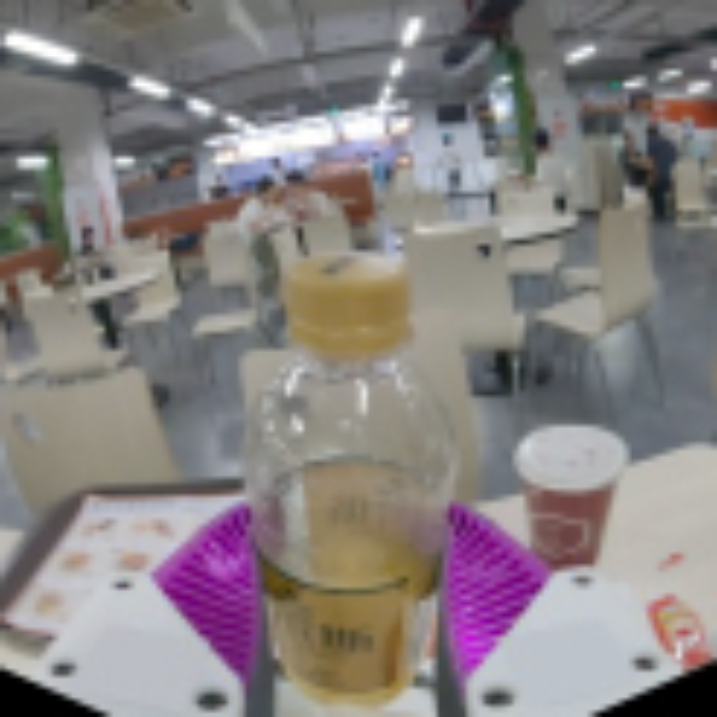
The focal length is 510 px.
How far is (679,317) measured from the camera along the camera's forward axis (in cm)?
279.7

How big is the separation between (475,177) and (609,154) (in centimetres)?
205.7

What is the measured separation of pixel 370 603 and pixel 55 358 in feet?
8.756

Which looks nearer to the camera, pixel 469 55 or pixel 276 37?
pixel 276 37

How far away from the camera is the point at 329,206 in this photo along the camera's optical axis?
4560 millimetres

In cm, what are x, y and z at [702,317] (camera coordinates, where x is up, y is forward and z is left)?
(20.2, 271.4, -220.8)

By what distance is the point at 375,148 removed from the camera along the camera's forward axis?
7.022m

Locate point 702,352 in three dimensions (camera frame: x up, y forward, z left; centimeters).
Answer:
(-1.8, 229.5, -185.9)

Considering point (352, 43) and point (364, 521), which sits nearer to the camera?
point (364, 521)

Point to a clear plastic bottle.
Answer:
(352, 475)

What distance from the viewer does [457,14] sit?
6.143 m

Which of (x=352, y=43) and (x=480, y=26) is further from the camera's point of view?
(x=352, y=43)

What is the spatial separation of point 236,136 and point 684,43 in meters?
7.224

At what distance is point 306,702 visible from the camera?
268 millimetres

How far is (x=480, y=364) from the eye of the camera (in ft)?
8.996

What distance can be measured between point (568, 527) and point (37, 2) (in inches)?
219.27

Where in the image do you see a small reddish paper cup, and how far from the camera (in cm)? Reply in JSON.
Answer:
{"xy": [574, 492], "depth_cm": 34.0}

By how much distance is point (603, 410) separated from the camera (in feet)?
6.744

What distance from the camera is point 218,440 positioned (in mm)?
2499
